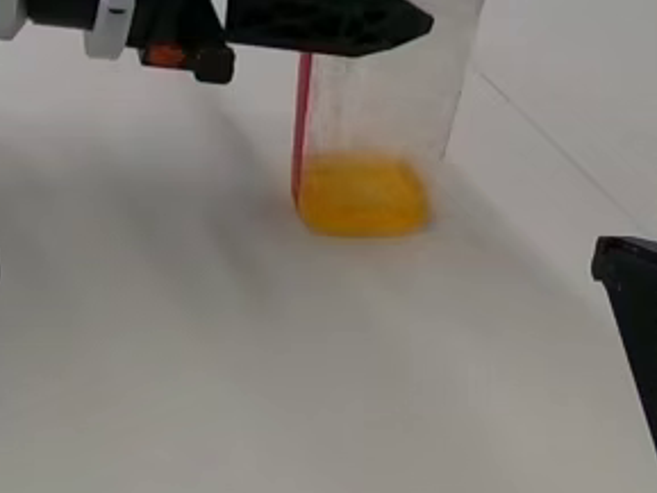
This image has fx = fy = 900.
The 3D distance between pixel (626, 198) and pixel (617, 291) comes to 33 centimetres.
The distance from the camera to pixel (501, 169) is 42 centimetres.
Relative to the camera, pixel (617, 291) sits at a depth of 11 centimetres.
The depth of pixel (335, 176) is 35 centimetres.
Taking pixel (442, 264) as the reference, pixel (587, 114) is farther away by 10 centimetres.
The depth offset of pixel (626, 198) relative to pixel (289, 314) is 8 centimetres.
